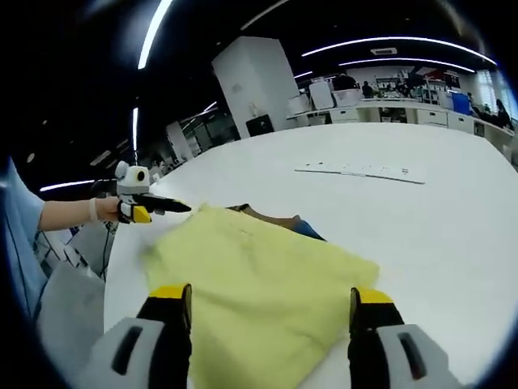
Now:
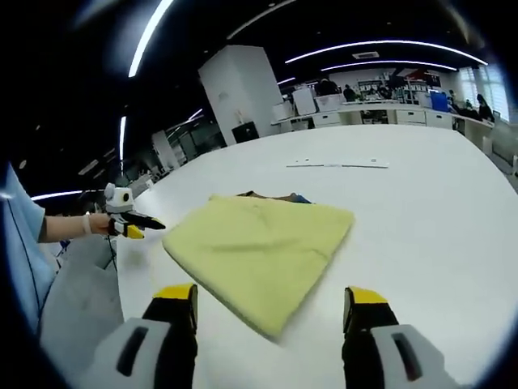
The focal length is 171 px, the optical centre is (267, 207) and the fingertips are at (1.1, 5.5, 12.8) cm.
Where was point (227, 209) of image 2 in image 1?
[212, 229]
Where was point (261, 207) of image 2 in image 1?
[249, 233]
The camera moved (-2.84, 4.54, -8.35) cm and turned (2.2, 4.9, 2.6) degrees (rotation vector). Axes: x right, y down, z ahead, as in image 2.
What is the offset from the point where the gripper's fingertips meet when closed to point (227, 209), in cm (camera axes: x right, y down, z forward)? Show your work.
Same point in image 1: (212, 229)
Lens distortion: small
Without the rotation = (212, 229) rotated by (-2.2, -4.9, -2.6) degrees = (196, 239)
Disparity in x = 196 - 227 = -31 px
Pixels from centre = 196 - 267 = -71 px
Depth = (focal length * move right - pixels from centre * move ahead) / disparity = (171 * (-2.84) - (-71) * (-8.35)) / (-31) = (-485.64 - 592.85) / (-31) = -1078.49 / (-31) = 34.8 cm
Right of the camera = (x - centre x) * depth / focal length = (227 - 267) * 34.8 / 171 = -8.1 cm
Down from the camera = (y - centre y) * depth / focal length = (209 - 207) * 34.8 / 171 = 0.4 cm
Offset = (right, down, depth) - fingertips = (-8.1, 0.4, 34.8) - (1.1, 5.5, 12.8) = (-9.2, -5.1, 22.0) cm
Is that point where the fingertips would close? no
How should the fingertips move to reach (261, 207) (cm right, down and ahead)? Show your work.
Same point in image 1: (249, 233)
Lens distortion: small
Without the rotation = (249, 233) rotated by (-2.2, -4.9, -2.6) degrees = (235, 241)
Disparity in y = 241 - 207 = 34 px
Pixels from centre = 241 - 207 = 34 px
Depth = (focal length * move down - pixels from centre * move ahead) / disparity = (171 * 4.54 - 34 * (-8.35)) / 34 = (776.34 - (-283.9)) / 34 = 1060.24 / 34 = 31.2 cm
Right of the camera = (x - centre x) * depth / focal length = (261 - 267) * 31.2 / 171 = -1.1 cm
Down from the camera = (y - centre y) * depth / focal length = (207 - 207) * 31.2 / 171 = 0.0 cm
Offset = (right, down, depth) - fingertips = (-1.1, 0.0, 31.2) - (1.1, 5.5, 12.8) = (-2.2, -5.5, 18.4) cm
Is that point where the fingertips would close? no
